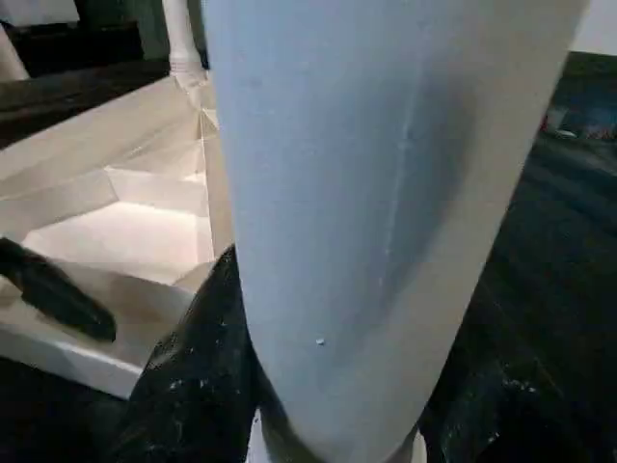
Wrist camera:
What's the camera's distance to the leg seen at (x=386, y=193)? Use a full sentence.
Looking through the camera, the leg seen at (x=386, y=193) is about 4.7 cm away.
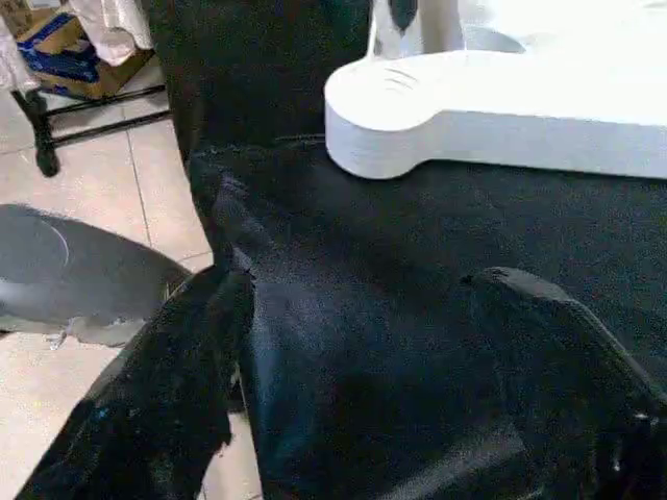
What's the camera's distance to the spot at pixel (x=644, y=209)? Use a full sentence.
Looking through the camera, the spot at pixel (x=644, y=209) is about 22.9 cm away.
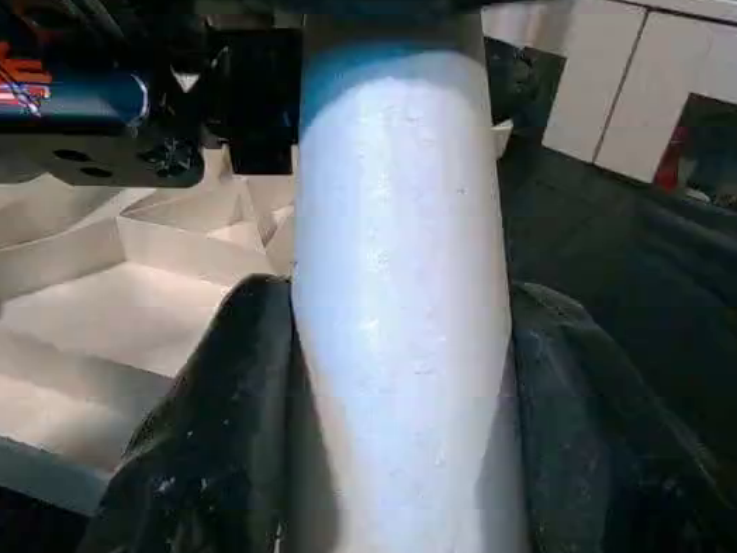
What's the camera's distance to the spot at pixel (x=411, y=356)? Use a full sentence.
Looking through the camera, the spot at pixel (x=411, y=356) is about 9.1 cm away.
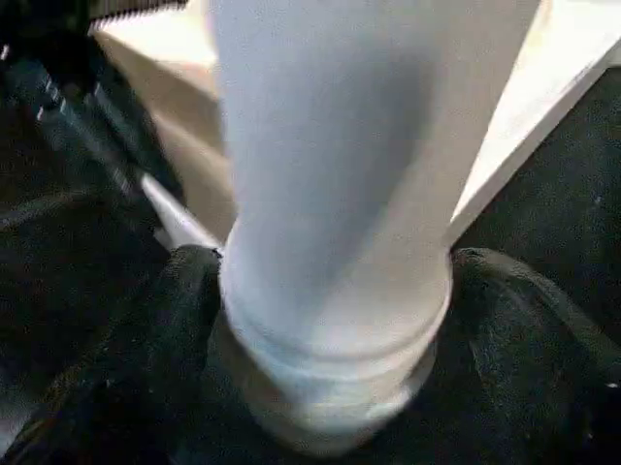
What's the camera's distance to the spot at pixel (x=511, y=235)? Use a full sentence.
Looking through the camera, the spot at pixel (x=511, y=235) is about 19.6 cm away.
